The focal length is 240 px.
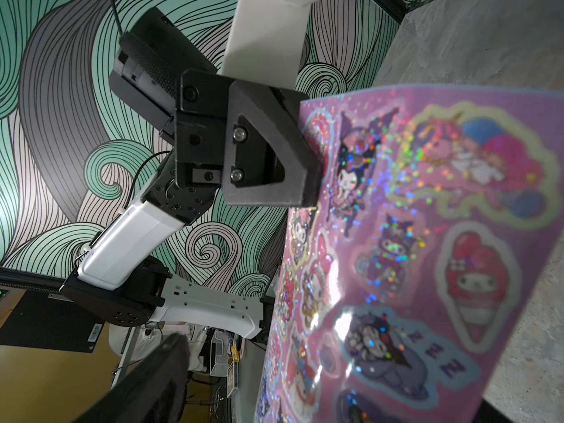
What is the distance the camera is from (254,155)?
0.132 metres

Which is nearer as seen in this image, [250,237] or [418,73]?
[418,73]

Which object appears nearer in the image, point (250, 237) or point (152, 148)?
point (152, 148)

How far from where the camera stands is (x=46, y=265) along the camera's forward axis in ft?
2.191

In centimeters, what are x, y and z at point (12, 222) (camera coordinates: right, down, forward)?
(-68.5, 2.6, 61.4)

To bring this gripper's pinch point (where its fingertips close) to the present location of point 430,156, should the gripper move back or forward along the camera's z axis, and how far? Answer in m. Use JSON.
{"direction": "back", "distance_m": 0.044}

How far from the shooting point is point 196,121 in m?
0.141

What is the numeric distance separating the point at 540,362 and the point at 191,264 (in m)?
0.776

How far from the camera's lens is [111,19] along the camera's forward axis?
517mm

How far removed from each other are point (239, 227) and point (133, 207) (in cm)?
50.6

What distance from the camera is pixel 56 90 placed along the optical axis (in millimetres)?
539

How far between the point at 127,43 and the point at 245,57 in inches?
4.02

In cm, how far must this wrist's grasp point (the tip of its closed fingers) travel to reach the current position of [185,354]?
4.4

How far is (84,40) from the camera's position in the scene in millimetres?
520

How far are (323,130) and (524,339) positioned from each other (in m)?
0.320

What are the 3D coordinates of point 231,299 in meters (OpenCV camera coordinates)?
(-0.098, 0.161, 0.469)

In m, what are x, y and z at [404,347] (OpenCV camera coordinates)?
(0.033, 0.034, 0.064)

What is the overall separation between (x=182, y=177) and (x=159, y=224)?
0.146 m

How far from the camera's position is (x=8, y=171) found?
574mm

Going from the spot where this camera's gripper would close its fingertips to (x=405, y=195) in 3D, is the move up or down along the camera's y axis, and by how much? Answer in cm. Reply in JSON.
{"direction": "up", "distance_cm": 5.3}

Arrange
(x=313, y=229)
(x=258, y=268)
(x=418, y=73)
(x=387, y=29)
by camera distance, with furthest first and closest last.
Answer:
(x=258, y=268) → (x=387, y=29) → (x=418, y=73) → (x=313, y=229)

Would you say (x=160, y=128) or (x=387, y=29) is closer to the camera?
(x=160, y=128)

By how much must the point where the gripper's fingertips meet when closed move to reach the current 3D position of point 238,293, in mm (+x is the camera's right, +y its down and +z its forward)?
(-160, 228, 777)

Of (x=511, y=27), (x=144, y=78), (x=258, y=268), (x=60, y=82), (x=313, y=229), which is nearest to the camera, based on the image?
(x=313, y=229)

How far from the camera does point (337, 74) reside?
668 millimetres

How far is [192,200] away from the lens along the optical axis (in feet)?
0.848

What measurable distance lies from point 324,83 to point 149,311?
0.657m
